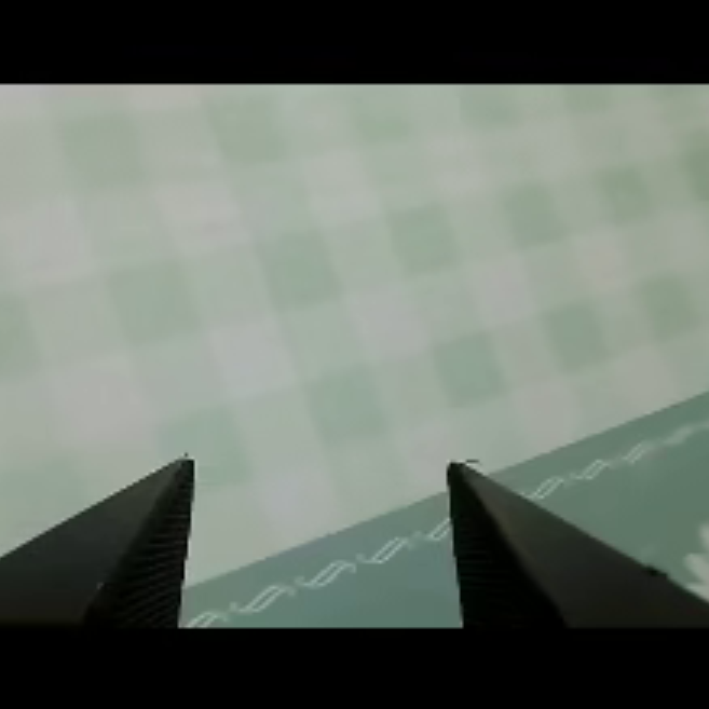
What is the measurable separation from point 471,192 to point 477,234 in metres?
0.026

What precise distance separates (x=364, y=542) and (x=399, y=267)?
15.0 centimetres

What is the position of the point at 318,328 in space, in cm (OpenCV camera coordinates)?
(-1.8, -1.3, 40.4)

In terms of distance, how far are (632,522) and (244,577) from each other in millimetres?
237

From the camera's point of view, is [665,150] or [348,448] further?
[665,150]

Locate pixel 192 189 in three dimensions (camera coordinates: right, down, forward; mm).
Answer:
(-81, -83, 389)

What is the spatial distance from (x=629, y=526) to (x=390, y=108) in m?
0.281

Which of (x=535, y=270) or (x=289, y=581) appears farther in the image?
(x=535, y=270)

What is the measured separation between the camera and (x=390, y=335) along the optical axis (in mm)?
420

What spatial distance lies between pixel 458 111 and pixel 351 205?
101mm

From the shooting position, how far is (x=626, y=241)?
50.6 centimetres

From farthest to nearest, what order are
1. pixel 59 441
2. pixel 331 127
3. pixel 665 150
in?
pixel 665 150, pixel 331 127, pixel 59 441

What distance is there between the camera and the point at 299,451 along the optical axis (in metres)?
0.387

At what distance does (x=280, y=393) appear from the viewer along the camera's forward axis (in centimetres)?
38.8

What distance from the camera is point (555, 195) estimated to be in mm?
489

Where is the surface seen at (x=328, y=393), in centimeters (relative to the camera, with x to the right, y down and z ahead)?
(-1.3, 2.0, 39.9)

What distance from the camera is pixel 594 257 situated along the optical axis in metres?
0.491

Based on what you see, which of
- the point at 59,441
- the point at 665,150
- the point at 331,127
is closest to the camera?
the point at 59,441

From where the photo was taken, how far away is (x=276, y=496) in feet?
1.242

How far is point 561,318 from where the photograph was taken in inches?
18.54

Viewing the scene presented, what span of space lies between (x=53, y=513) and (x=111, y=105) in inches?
7.73

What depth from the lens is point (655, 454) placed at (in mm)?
479

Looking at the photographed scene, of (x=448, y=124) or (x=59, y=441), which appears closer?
(x=59, y=441)
